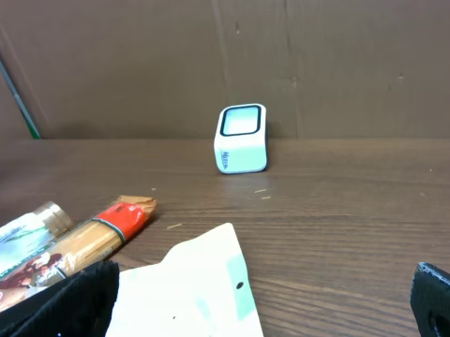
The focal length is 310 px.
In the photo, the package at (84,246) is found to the left of the gripper.
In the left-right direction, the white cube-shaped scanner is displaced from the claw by 3.9 cm to the left.
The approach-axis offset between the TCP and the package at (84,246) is 16.5 cm.
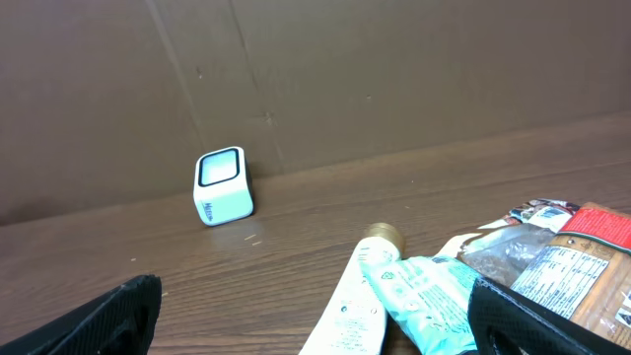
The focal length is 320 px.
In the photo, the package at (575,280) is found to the right of the gripper.
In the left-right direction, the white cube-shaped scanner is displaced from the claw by 14.8 cm to the left.
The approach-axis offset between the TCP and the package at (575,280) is 10.7 cm.
